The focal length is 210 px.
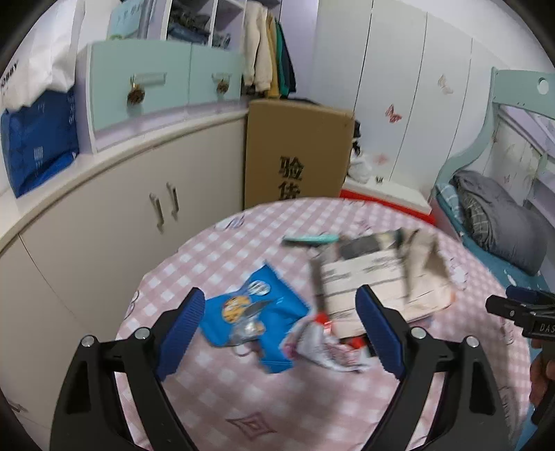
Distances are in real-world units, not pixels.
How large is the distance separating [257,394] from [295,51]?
1568mm

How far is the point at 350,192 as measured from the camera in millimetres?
1228

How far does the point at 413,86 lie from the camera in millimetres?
967

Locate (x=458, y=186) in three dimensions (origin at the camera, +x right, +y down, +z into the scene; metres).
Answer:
(1.258, -0.321, 1.076)

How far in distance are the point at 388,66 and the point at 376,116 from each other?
396 mm

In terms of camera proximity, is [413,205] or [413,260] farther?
[413,205]

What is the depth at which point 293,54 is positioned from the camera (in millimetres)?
1026

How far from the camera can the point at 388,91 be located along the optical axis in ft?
3.474

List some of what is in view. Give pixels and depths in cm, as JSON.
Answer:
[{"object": "blue snack wrapper", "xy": [248, 305], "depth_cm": 15.4}, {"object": "crumpled white wrapper", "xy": [319, 343], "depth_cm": 15.2}, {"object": "beige paper bag", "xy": [382, 281], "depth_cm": 17.9}]

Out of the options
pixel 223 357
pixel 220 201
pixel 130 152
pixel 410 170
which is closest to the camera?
pixel 223 357

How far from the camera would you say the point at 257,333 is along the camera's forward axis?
0.465ft

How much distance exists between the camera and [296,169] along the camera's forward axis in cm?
87.8

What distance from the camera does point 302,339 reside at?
0.149 m

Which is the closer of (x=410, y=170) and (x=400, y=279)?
(x=400, y=279)

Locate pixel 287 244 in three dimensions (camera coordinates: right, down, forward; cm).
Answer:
(1.1, 1.5, 26.5)

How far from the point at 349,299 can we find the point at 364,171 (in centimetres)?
125.0

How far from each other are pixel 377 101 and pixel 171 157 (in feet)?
4.354

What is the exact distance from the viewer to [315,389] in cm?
13.1
